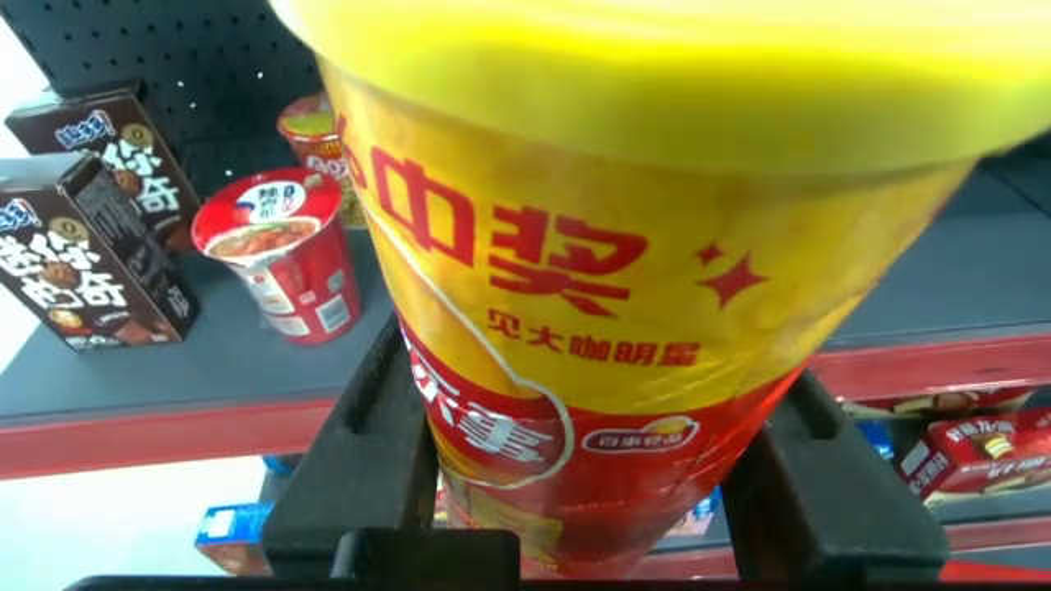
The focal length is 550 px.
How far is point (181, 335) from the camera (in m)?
0.421
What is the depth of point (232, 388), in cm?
39.1
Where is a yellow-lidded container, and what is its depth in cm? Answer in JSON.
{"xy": [560, 227], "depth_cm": 4.5}
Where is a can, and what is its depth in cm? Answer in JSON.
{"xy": [268, 229], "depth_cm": 34.6}
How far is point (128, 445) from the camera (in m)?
0.381
